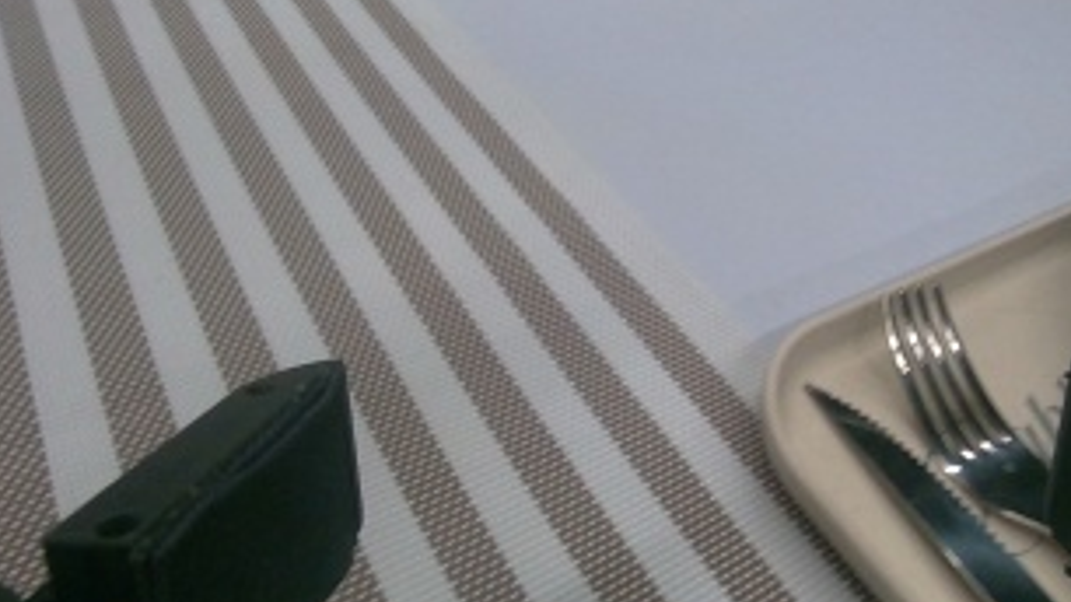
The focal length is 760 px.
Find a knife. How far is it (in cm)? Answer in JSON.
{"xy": [974, 554], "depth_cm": 15.9}
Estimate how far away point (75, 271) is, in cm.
18.2
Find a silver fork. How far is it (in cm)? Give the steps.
Location: (992, 460)
Edge pixels: (892, 292), (1024, 515)
Size in the image = sqrt((1024 - 892)^2 + (515 - 292)^2) = 259 px
True size: about 6.4 cm
Distance from the camera = focal length * true size / size in the image = 760 * 6.4 / 259 = 18.8 cm
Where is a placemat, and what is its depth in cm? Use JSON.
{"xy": [222, 183], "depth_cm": 21.0}
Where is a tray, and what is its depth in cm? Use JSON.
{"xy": [1041, 288], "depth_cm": 22.4}
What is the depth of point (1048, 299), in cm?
22.1
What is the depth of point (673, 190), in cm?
23.9
